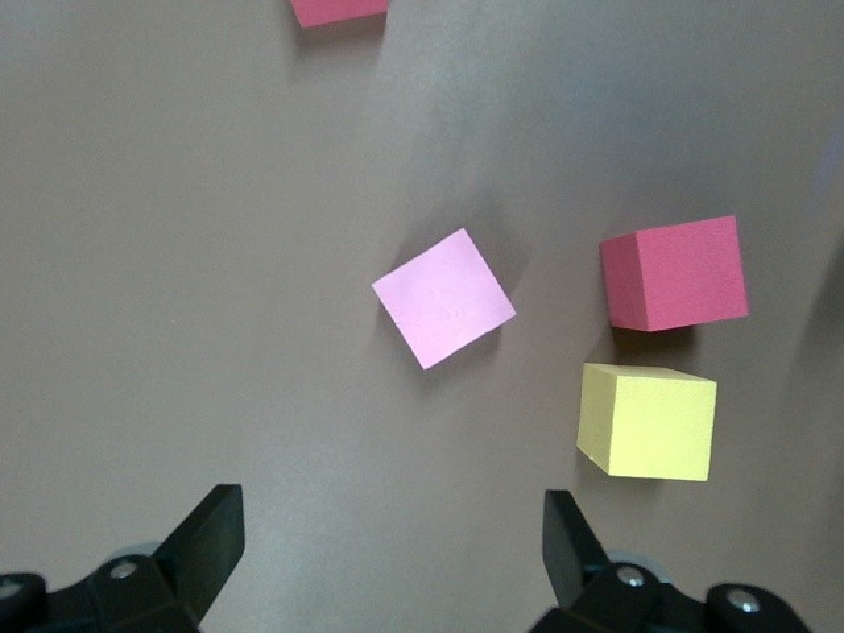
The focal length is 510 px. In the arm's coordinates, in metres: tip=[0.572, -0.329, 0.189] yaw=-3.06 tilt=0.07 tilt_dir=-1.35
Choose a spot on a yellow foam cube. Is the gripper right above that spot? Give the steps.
Yellow foam cube: at (646, 416)
Spot straight below the gripper: (414, 405)
Gap right in the image: about 0.138 m
Gap up in the image: about 0.003 m
Image right, in the arm's axes = (cos(yaw), sin(yaw)) = (cos(-3.06), sin(-3.06)) = (-0.997, -0.082)
Image up, in the arm's axes = (-sin(yaw), cos(yaw)) = (0.082, -0.997)
Move = gap right * image right + gap up * image up = 0.138 * (-0.997, -0.082) + 0.003 * (0.082, -0.997) = (-0.137, -0.014) m
New position = tip + move = (0.572, -0.329) + (-0.137, -0.014) = (0.435, -0.343) m
Length of the move = sqrt((-0.137)^2 + (-0.014)^2) = 0.138 m
Lined up (within 0.02 m)? 0.138 >= 0.02, so no
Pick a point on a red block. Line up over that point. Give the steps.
Red block: at (675, 276)
Spot straight below the gripper: (414, 405)
Gap right in the image: about 0.156 m
Gap up in the image: about 0.085 m
Image right, in the arm's axes = (cos(yaw), sin(yaw)) = (cos(-3.06), sin(-3.06)) = (-0.997, -0.082)
Image up, in the arm's axes = (-sin(yaw), cos(yaw)) = (0.082, -0.997)
Move = gap right * image right + gap up * image up = 0.156 * (-0.997, -0.082) + 0.085 * (0.082, -0.997) = (-0.149, -0.098) m
New position = tip + move = (0.572, -0.329) + (-0.149, -0.098) = (0.423, -0.427) m
Length of the move = sqrt((-0.149)^2 + (-0.098)^2) = 0.178 m
Lined up already (within 0.02 m)? 0.178 >= 0.02, so no
